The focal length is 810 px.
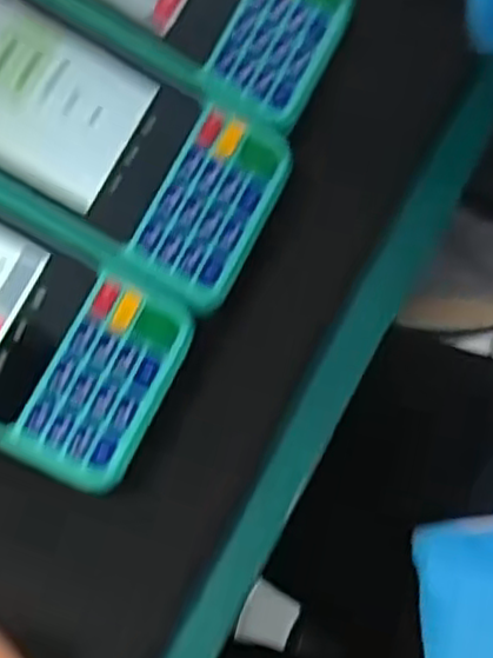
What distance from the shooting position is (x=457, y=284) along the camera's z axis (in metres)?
0.647

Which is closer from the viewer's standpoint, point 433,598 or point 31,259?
point 433,598

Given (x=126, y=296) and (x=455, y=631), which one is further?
(x=126, y=296)

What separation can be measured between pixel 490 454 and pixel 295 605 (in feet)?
0.594

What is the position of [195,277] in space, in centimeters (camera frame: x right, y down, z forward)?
(-1.9, -1.9, 29.5)

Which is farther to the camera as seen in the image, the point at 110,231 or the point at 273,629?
the point at 273,629

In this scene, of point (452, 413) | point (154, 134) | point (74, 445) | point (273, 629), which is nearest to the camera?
point (74, 445)

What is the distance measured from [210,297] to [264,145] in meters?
0.063

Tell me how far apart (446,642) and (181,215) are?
0.167 metres

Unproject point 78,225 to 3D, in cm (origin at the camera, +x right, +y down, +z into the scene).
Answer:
(-6.0, -3.7, 28.6)

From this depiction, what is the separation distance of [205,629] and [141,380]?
0.094 m

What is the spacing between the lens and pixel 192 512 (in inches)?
11.92

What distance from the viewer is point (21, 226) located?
28.0 cm

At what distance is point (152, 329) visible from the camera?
0.288m

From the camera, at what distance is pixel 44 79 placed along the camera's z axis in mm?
289

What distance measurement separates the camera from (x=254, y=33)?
12.55 inches

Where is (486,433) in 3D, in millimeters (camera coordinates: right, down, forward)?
(137, 60, 470)

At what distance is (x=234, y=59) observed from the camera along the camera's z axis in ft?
1.033

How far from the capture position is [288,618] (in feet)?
1.809

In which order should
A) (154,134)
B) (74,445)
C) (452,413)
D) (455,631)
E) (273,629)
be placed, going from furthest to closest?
(273,629), (452,413), (154,134), (74,445), (455,631)

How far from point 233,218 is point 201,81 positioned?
0.054 meters

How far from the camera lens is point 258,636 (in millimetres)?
548
